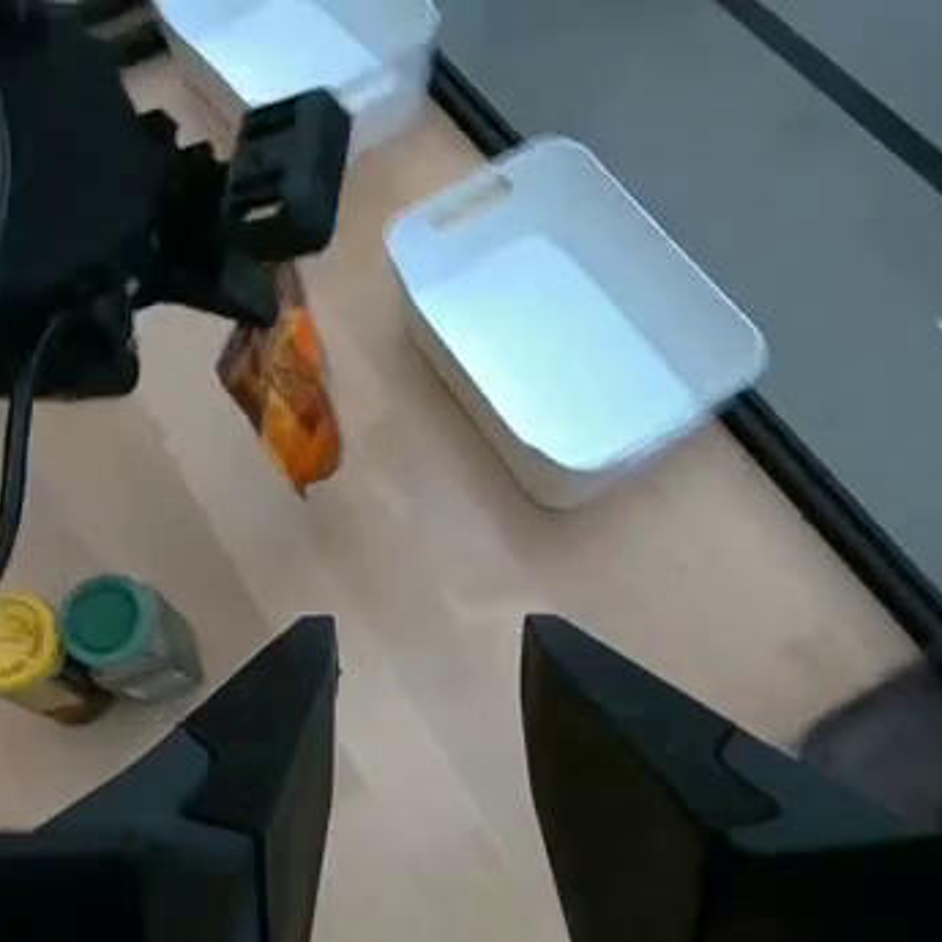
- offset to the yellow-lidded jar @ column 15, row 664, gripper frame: 162 millimetres to the left, 161 millimetres down and 259 millimetres forward.
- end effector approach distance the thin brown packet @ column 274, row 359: 310 millimetres.
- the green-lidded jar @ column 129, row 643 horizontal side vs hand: Left.
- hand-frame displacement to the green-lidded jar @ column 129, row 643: 108 millimetres to the left, 151 millimetres down and 262 millimetres forward.
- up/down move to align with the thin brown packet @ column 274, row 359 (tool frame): 29 millimetres down.
